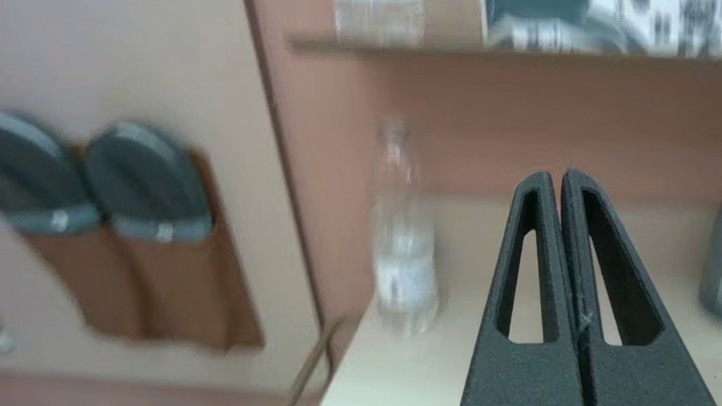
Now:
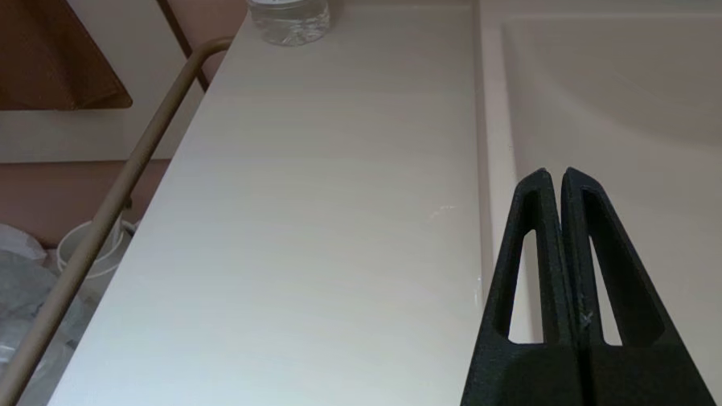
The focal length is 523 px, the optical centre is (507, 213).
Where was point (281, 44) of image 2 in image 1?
[398, 331]
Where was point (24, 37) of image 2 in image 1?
[209, 303]
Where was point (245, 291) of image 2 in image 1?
out of view
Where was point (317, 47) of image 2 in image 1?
[425, 335]
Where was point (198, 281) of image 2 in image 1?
out of view
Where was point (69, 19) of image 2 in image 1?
[243, 290]
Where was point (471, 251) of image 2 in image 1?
out of view
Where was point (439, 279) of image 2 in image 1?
out of view
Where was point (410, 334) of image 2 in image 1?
out of view
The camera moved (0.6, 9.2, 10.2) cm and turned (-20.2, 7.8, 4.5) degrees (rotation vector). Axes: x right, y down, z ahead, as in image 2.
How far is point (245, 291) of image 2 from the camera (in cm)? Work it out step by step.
Match in image 1: out of view, so can't triangulate
Depth ≈ 31.3 cm
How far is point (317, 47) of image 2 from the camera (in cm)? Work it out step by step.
Match in image 1: (425, 335)
Lens distortion: small
Corrected for the turn = (425, 335) rotated by (20.2, -7.8, -4.5) degrees = (355, 158)
Parallax in y = 158 − 47 = 111 px
Pixels from centre = 158 − 213 = -55 px
Depth = (focal length × move down − pixels from centre × move ahead) / parallax = (523 × 9.2 − (-55) × 10.2) / 111 = (4811.6 − (-561)) / 111 = 5372.6 / 111 = 48.4 cm
